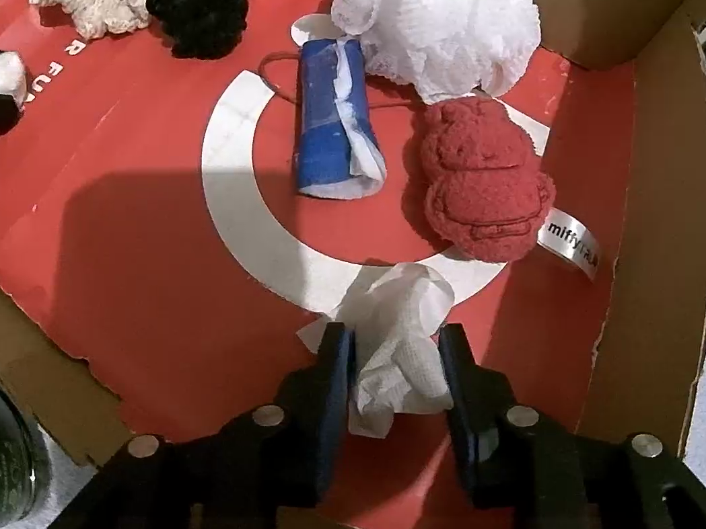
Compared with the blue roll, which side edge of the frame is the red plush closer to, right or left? right
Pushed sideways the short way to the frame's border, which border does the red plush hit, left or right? right
